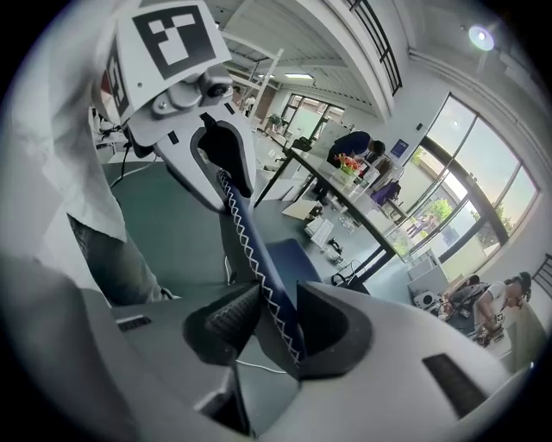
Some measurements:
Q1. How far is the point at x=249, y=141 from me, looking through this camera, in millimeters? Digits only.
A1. 141

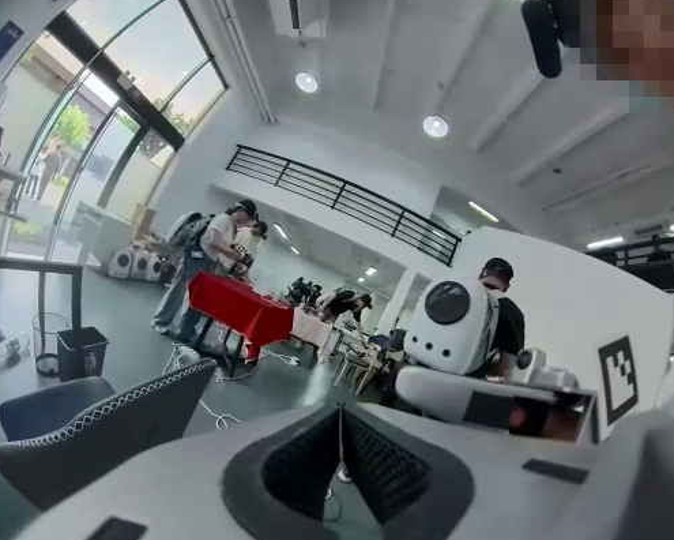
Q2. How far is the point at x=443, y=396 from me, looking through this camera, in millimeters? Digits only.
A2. 101

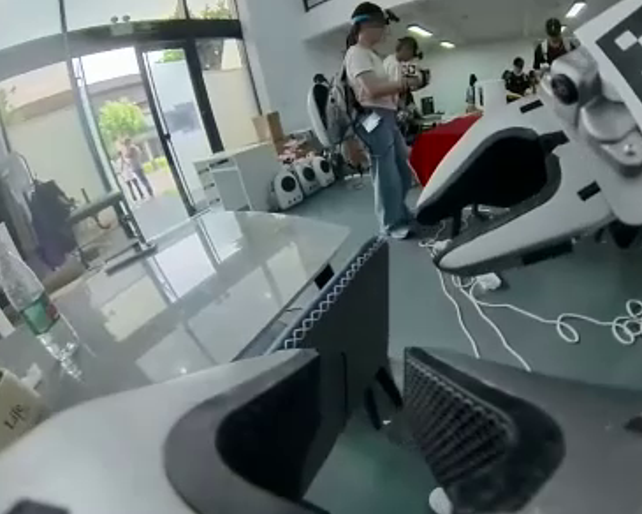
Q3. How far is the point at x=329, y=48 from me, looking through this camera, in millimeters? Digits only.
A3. 4394

